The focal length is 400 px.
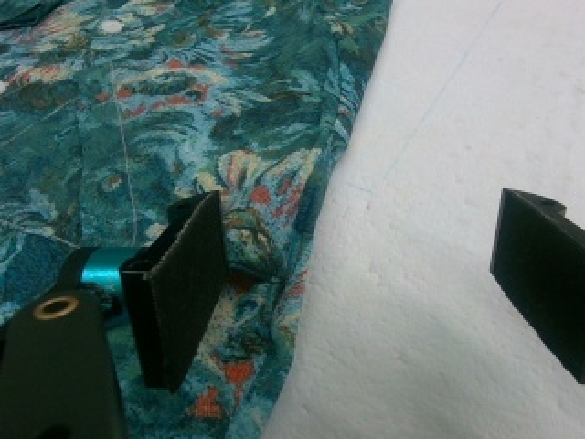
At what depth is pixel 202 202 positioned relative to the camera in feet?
0.304

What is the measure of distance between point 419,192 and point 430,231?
0.020m

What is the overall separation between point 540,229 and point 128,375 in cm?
9.5

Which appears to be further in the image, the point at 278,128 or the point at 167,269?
the point at 278,128

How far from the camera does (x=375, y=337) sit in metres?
0.121

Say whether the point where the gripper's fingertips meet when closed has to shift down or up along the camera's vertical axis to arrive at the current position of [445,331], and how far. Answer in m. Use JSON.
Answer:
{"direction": "down", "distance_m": 0.028}

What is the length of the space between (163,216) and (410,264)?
0.299 ft

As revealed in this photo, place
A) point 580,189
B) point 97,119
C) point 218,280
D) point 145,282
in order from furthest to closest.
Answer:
point 97,119 > point 580,189 > point 218,280 > point 145,282

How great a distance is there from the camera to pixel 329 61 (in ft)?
0.663

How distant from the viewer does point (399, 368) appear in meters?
0.114

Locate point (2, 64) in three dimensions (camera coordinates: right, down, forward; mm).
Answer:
(-174, -93, 250)

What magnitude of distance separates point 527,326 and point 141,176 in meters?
0.152

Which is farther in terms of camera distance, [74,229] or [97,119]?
[97,119]

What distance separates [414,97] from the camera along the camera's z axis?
0.648 feet

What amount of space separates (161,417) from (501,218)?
9.8 centimetres

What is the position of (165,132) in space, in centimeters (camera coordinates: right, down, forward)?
(-5.8, -4.0, 18.8)

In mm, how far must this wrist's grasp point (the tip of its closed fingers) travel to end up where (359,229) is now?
38

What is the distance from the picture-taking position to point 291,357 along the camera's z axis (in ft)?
0.363

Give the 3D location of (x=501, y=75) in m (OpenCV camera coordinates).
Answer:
(0.111, -0.076, 0.203)

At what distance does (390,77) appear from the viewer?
21.1 centimetres

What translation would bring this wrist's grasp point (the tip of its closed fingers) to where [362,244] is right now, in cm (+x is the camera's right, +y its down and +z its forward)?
(0.9, 0.3, 3.2)

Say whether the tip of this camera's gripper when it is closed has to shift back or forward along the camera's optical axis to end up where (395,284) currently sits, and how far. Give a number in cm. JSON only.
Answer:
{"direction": "forward", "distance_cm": 2.0}

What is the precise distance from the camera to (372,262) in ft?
0.454

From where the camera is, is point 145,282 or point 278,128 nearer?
point 145,282

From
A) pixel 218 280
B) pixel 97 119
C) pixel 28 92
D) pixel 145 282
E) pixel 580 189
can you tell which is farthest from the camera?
pixel 28 92

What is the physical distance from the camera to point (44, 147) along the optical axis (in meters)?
0.193

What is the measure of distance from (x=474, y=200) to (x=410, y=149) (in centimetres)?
3.8
